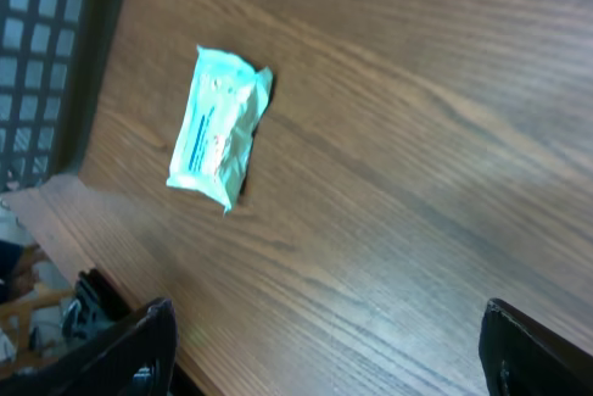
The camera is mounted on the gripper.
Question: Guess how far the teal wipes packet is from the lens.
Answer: 31.6 centimeters

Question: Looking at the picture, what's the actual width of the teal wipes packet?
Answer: 6.2 centimeters

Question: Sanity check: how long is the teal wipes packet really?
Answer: 11.7 centimeters

